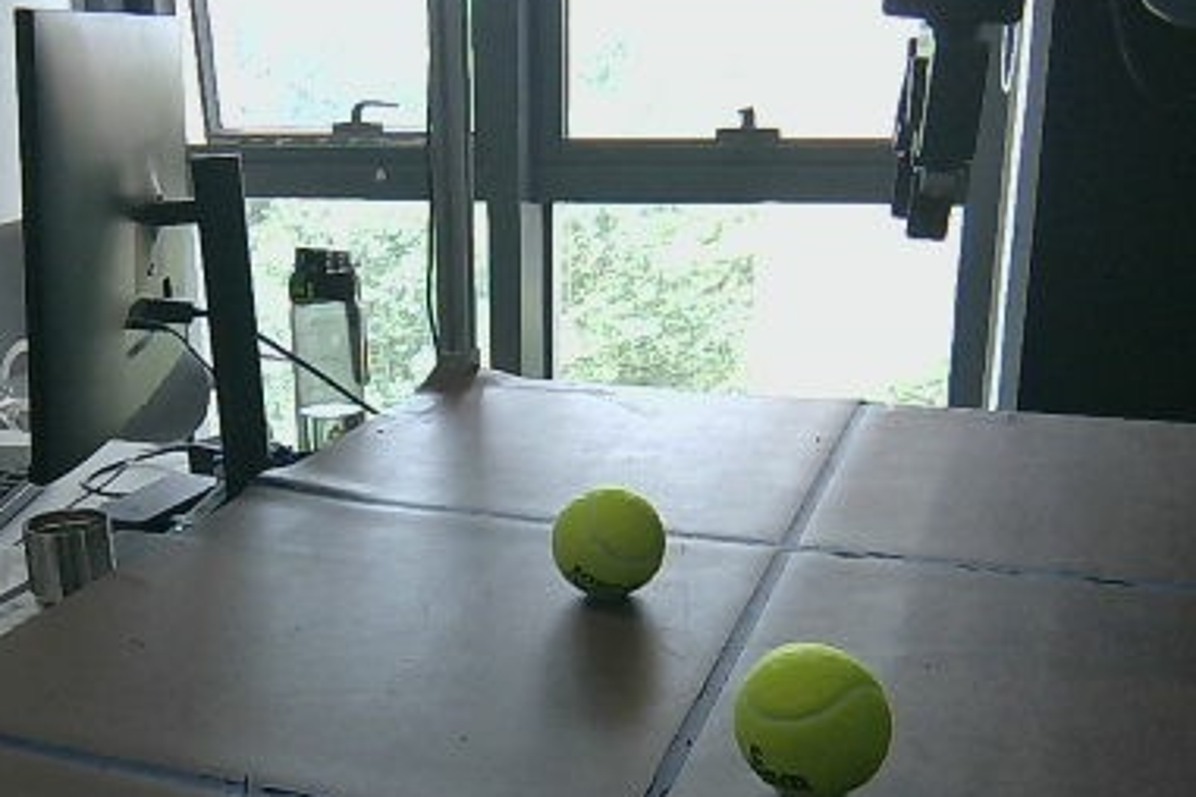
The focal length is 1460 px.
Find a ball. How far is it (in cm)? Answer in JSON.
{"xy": [811, 710], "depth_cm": 61.5}
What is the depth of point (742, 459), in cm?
115.1
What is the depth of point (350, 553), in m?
0.964
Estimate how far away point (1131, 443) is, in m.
1.157
